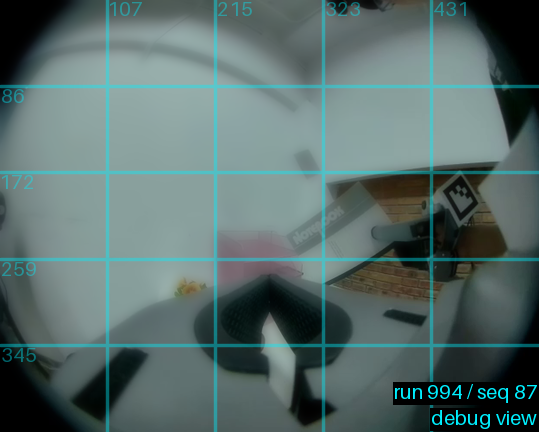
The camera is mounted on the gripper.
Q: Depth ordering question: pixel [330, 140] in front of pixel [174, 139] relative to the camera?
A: No
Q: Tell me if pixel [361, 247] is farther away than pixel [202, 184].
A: No
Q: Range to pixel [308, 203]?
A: 1.009 metres
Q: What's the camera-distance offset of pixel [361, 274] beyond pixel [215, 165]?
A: 0.198 metres
